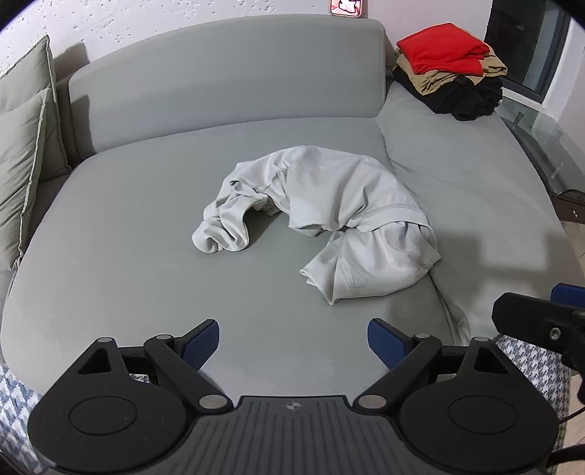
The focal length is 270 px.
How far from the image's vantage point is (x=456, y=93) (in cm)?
40.1

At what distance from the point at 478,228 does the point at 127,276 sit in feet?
1.668

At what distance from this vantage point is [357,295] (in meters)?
0.298

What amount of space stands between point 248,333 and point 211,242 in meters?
0.135

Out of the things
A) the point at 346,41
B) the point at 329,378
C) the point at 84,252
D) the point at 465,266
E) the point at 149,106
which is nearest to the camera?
the point at 329,378

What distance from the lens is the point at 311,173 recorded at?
330 millimetres

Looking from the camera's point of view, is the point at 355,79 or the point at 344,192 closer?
the point at 344,192

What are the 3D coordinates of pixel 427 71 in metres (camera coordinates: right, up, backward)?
(0.276, 0.389, -0.411)

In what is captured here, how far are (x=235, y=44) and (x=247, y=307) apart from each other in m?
0.554

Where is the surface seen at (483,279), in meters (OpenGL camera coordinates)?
(0.245, -0.025, -0.288)

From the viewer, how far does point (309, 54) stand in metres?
0.469

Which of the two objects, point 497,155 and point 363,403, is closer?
point 363,403

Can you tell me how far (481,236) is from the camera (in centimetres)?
31.3

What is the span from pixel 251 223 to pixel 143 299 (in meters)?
0.186

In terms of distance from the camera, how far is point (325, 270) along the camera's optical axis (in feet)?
1.025

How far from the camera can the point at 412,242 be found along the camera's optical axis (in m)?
0.340

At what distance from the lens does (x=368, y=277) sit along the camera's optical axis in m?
0.310

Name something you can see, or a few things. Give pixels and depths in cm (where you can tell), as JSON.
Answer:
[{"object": "crumpled light grey garment", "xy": [322, 216], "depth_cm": 30.0}, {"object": "glass table", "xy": [541, 132]}, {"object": "patterned blanket", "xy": [15, 402]}, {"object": "grey sofa seat", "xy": [128, 256], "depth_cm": 36.5}]
